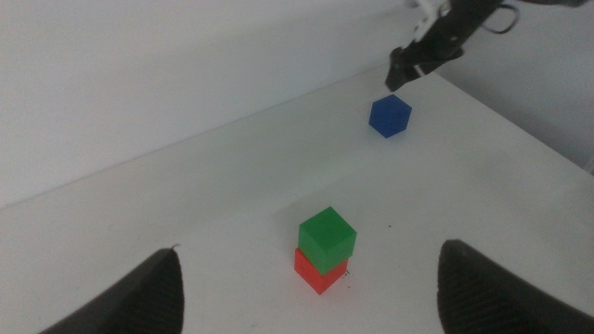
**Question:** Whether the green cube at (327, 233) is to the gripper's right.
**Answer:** yep

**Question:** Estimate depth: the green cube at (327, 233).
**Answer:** around 49.2 cm

